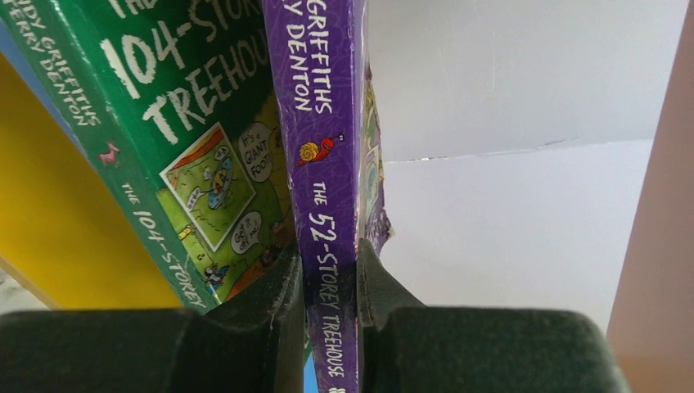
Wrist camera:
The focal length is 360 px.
[request] If the robot was trying to centre the green book at pixel column 150, row 67, did its aim overshoot to the right?
(A) yes (B) no
[reply] A
[request] Tap the purple book at pixel column 317, row 37 on its right side, camera view. Does the purple book at pixel column 317, row 37 end up farther or closer, relative to the green book at pixel column 150, row 67?
(A) farther (B) closer
[reply] B
